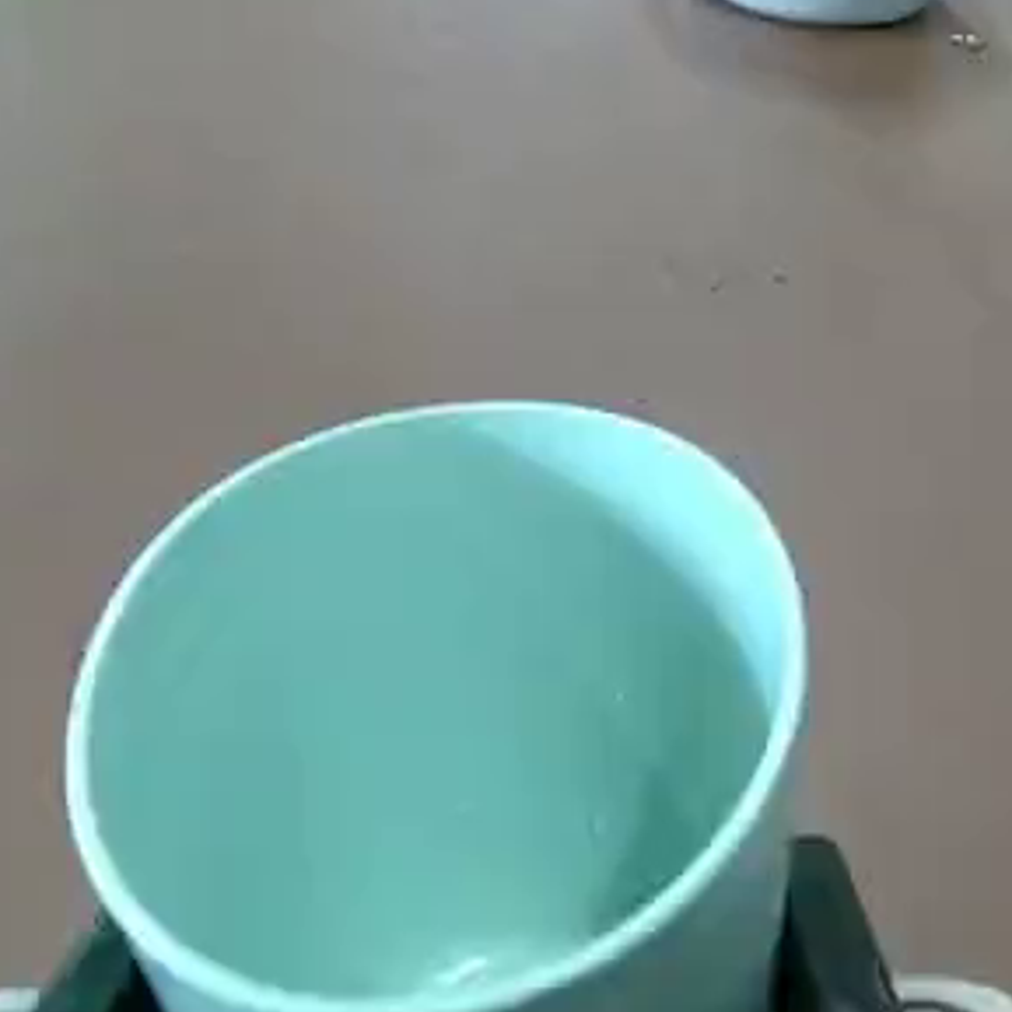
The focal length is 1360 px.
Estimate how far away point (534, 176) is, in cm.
38.7
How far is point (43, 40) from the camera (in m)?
0.44
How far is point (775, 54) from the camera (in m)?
0.47
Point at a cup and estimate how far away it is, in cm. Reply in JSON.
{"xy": [442, 698], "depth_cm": 16.2}
